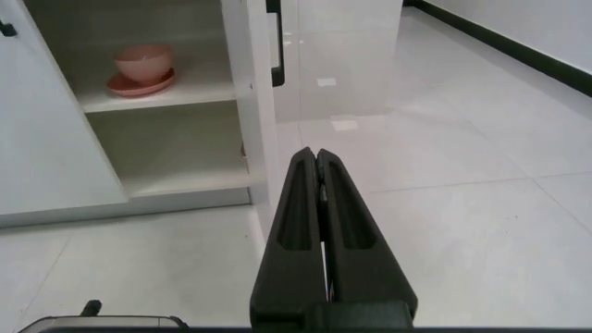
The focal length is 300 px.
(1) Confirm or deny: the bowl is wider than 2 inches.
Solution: Yes
